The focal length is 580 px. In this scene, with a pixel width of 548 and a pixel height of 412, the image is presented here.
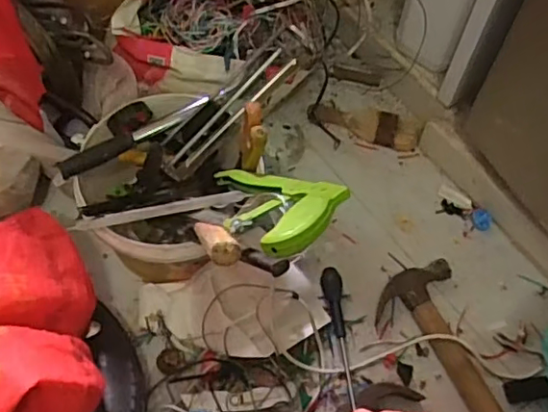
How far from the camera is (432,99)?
931 mm

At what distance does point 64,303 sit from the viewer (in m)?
0.609

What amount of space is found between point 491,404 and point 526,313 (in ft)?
0.477

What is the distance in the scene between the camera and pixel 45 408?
54.5 cm

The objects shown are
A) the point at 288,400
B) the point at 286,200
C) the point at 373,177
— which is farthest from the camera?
the point at 373,177

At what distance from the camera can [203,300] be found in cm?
74.9

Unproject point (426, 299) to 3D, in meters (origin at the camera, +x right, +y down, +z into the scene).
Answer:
(0.205, 0.126, 0.783)

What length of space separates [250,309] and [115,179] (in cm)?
28.0

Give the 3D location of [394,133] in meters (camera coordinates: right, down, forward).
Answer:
(0.192, -0.116, 0.928)

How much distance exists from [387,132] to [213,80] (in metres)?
0.300

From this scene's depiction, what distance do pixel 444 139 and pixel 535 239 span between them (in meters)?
0.193

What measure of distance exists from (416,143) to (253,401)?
0.474m

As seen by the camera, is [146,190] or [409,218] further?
[409,218]

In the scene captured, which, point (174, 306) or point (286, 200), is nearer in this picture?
point (286, 200)

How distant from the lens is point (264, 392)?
0.730 metres

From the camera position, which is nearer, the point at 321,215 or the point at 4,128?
the point at 321,215

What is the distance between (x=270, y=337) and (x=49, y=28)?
0.494 metres

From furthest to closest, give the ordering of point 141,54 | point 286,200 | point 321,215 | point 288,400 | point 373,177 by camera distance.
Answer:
point 373,177
point 141,54
point 288,400
point 286,200
point 321,215

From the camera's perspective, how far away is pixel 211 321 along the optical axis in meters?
0.733

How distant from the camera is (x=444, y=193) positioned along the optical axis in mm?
893

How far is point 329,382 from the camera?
75.3 centimetres

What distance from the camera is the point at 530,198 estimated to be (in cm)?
75.1

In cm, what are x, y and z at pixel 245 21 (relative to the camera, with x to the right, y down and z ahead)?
(-3.9, -25.5, 80.7)
